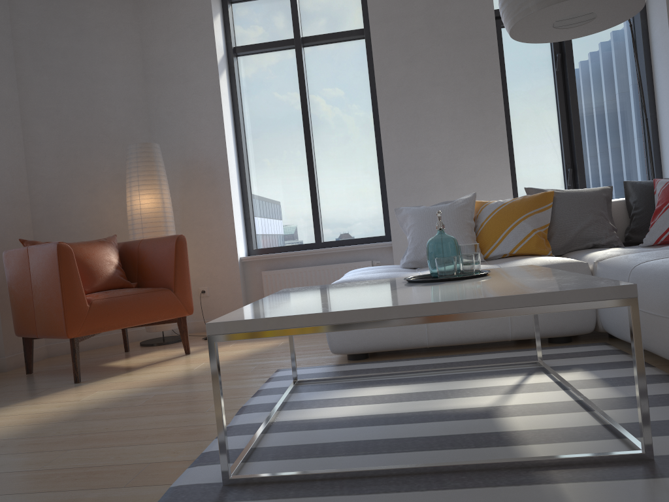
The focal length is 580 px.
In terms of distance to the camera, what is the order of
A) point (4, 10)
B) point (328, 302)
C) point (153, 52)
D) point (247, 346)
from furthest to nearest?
1. point (153, 52)
2. point (4, 10)
3. point (247, 346)
4. point (328, 302)

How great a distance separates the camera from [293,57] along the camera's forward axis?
5.28 metres

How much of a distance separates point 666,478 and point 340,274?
3.62m

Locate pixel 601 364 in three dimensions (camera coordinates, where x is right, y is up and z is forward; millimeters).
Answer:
(1104, -469, 2397)

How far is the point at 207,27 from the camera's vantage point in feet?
16.0

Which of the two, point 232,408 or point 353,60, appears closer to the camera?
point 232,408

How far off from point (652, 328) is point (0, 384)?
11.4 ft

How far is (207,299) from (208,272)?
22 centimetres

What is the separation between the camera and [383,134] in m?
4.75

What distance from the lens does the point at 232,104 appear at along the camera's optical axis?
5222 mm

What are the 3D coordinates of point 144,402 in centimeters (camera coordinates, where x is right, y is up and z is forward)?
(-86, -68, 261)

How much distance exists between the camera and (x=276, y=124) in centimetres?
531

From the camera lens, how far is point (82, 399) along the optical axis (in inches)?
110

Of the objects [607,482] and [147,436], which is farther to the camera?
[147,436]

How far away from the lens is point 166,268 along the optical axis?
12.4 ft

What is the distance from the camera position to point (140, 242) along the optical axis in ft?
13.2

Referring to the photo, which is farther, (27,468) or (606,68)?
(606,68)

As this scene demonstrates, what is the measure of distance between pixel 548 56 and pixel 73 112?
13.1 feet

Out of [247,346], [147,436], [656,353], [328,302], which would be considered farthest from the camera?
[247,346]

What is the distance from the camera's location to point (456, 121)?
4.69 metres

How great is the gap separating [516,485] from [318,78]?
4.48m

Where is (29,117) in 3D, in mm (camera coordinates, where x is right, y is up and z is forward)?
(-2301, 1004, 4374)

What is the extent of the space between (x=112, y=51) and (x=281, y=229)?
2.05 meters
